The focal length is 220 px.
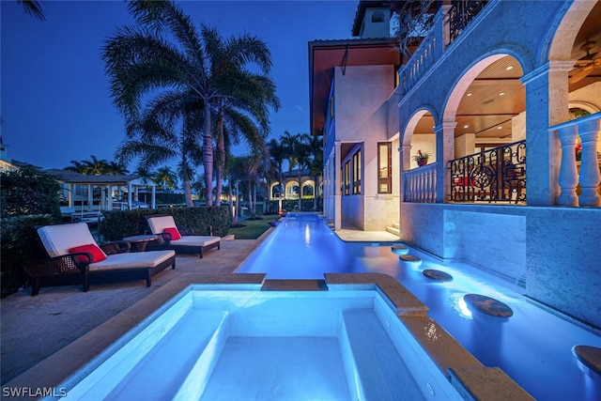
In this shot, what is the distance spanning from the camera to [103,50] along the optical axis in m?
6.86

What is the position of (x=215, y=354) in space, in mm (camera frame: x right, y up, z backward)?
(-1042, -1889, -2689)

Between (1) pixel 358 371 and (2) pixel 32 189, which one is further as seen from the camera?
(2) pixel 32 189

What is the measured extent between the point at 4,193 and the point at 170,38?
667 centimetres

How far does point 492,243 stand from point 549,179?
234cm

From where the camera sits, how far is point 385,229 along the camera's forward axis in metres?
10.2

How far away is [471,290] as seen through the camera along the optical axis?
4.00m

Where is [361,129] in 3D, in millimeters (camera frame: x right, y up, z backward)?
(2881, 3395, -10430)

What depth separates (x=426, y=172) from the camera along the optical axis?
255 inches

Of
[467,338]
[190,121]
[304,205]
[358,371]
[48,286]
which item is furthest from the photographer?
[304,205]

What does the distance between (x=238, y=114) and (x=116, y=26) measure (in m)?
4.53

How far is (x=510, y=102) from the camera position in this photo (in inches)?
267

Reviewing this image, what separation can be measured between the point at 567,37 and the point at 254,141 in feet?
29.4

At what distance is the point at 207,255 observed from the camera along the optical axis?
610 cm

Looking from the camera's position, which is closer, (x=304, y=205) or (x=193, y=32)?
(x=193, y=32)

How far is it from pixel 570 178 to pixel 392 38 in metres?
8.77

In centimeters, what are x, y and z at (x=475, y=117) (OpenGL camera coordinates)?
(635, 300, -795)

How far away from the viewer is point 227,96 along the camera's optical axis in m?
8.71

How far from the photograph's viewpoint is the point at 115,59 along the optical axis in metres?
7.04

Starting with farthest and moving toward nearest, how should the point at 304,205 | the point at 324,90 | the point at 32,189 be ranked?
the point at 304,205 > the point at 324,90 > the point at 32,189

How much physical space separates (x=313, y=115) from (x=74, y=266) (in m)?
16.9

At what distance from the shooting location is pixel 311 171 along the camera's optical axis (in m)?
24.4

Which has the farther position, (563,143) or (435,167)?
(435,167)
